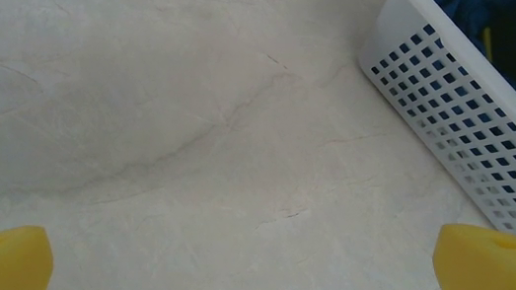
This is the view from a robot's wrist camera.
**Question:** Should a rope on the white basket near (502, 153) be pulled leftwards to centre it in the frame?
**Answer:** yes

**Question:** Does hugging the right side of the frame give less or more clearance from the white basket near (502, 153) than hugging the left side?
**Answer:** less

